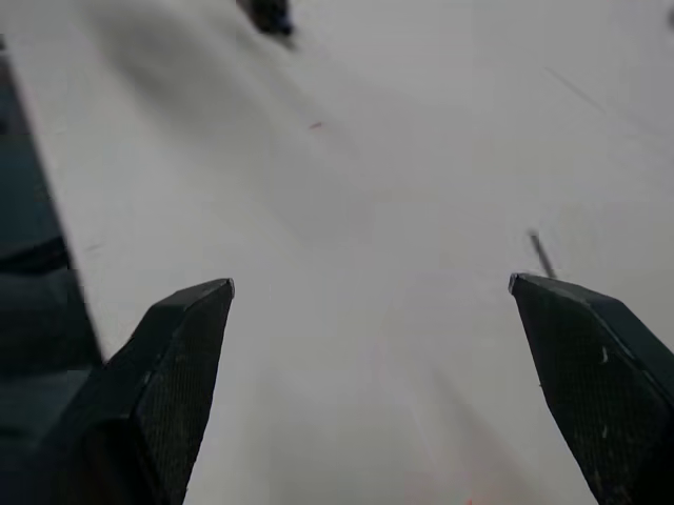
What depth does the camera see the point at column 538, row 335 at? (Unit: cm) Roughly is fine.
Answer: 9 centimeters.
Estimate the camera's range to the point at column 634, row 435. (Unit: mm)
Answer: 61 millimeters.
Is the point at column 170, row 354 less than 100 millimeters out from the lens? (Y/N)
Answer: Y.
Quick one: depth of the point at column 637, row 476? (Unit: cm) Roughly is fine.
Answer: 6 centimeters.
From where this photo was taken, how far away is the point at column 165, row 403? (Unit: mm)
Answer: 64 millimeters.
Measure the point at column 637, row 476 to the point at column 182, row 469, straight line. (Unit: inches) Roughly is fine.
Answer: 3 inches.
